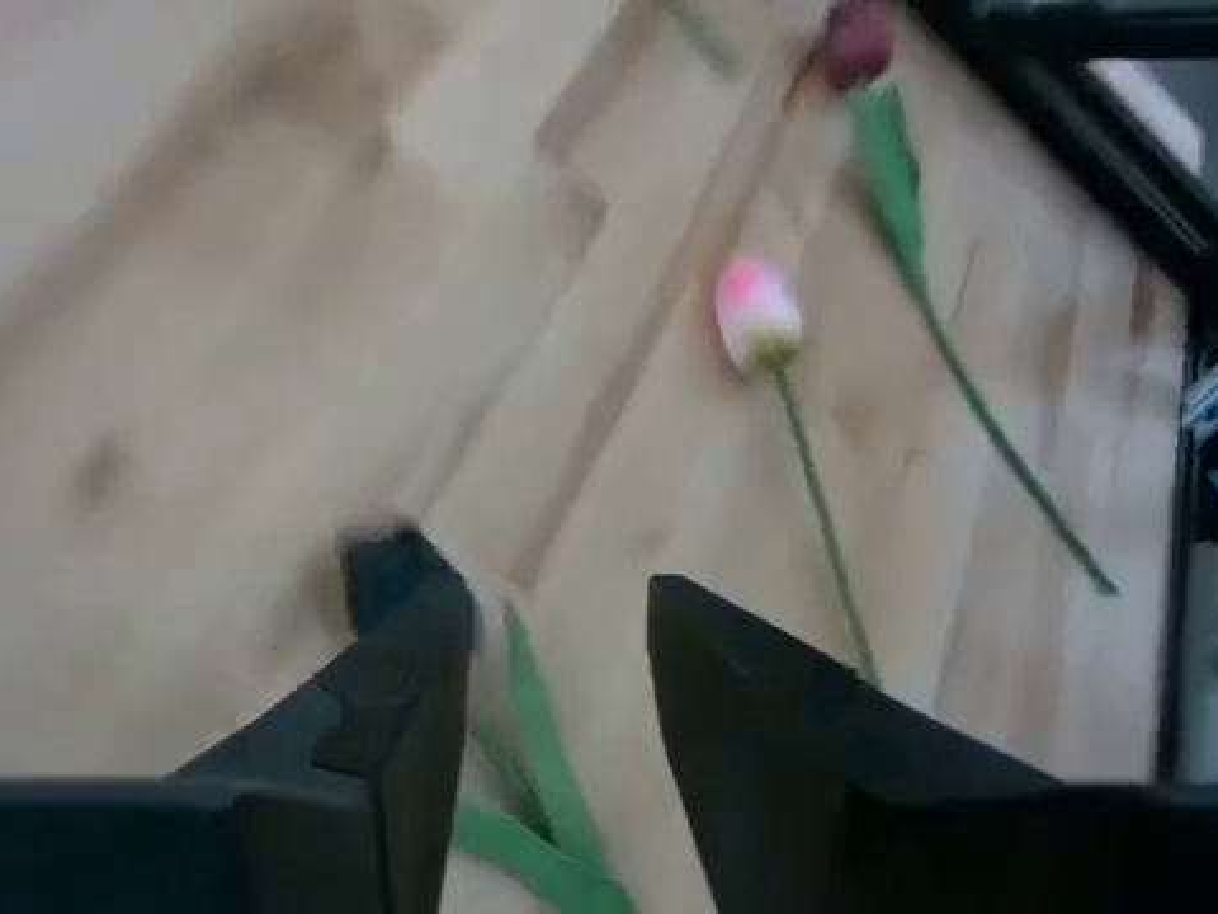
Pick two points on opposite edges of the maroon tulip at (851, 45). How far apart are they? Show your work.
Physical span ≈ 3.3 cm
Endpoints: (823, 45), (891, 45)
Apparent span = 891 - 823 = 68 px
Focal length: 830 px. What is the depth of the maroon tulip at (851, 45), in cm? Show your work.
Depth = focal length · physical span / apparent span = 830 · 3.3 / 68 = 40.3 cm
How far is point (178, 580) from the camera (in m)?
0.224
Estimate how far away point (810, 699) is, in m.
0.071
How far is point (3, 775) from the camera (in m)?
0.195
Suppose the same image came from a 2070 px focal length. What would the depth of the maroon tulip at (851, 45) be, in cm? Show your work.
Depth = focal length · physical span / apparent span = 2070 · 3.3 / 68 = 100.5 cm
